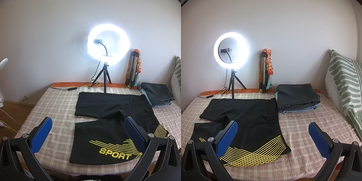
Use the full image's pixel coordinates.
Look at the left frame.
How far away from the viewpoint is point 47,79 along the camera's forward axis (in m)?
0.763

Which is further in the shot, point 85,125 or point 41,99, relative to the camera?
point 41,99

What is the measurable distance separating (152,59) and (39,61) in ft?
3.371

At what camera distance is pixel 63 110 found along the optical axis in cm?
44.7

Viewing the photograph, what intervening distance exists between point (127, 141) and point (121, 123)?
0.095 metres

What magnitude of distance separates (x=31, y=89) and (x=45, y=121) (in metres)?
0.993

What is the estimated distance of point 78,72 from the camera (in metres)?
0.710

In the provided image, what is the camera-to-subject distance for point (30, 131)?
0.305 metres

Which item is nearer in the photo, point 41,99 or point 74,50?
point 41,99

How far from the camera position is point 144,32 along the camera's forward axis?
0.462 metres

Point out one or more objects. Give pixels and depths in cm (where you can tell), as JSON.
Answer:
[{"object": "tripod", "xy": [106, 78]}, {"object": "checked tablecloth", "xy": [56, 106], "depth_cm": 47.8}]

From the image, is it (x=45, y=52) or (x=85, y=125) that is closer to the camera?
(x=85, y=125)

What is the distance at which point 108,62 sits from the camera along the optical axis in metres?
0.558

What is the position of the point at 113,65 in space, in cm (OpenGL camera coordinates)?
(18.7, 20.3, -64.9)

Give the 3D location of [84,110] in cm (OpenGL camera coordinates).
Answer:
(-3.0, -10.6, -43.4)

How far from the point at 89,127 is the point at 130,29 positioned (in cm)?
70.8

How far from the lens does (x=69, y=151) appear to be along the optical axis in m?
0.253

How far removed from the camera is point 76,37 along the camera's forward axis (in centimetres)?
55.1
